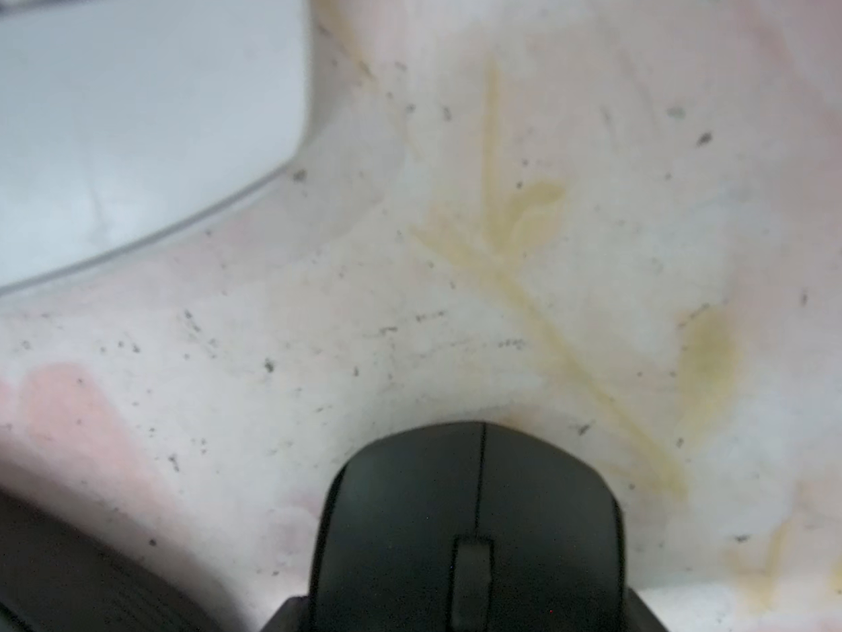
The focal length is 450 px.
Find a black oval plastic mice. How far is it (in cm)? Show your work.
Pixel: (469, 570)
Endpoints: (311, 596), (623, 596)
Size in pixels = 623 − 311 = 312 px
Real size ≈ 5.6 cm
Distance = focal length × real size ÷ size in pixels = 450 × 5.6 ÷ 312 = 8.1 cm
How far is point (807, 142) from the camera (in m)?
0.071
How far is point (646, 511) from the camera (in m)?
0.095
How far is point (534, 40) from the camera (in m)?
0.068
